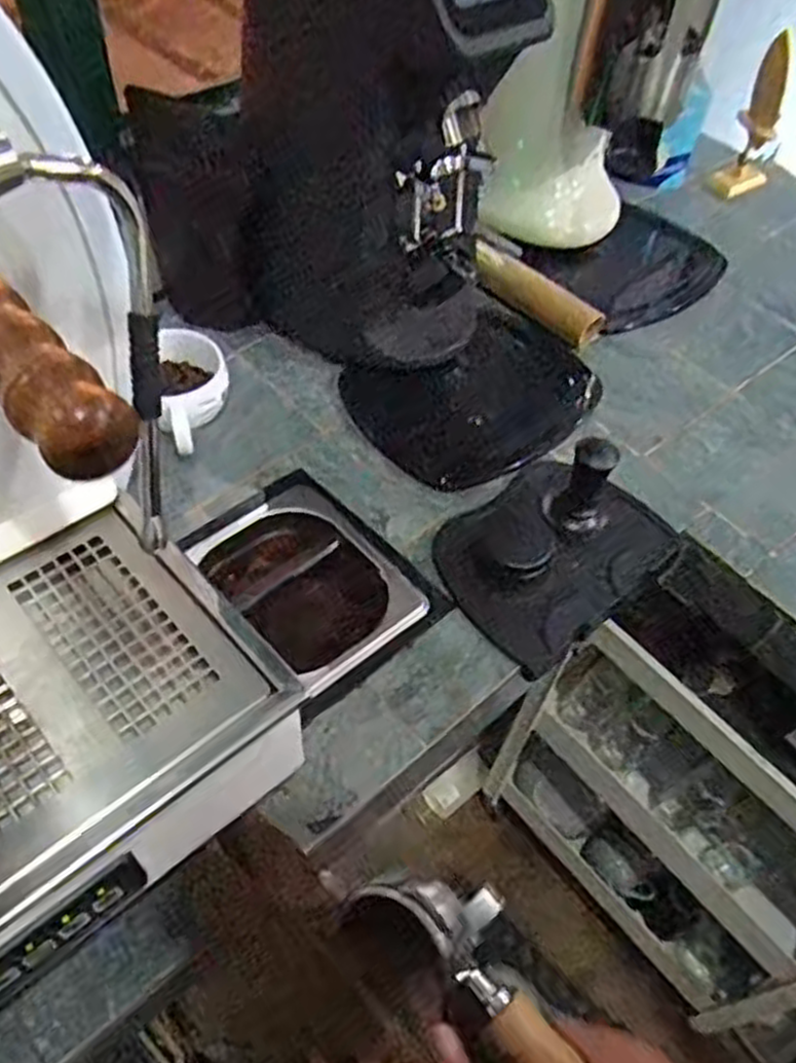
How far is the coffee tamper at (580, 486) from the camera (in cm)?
67.2
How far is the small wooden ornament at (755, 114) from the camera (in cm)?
97.6
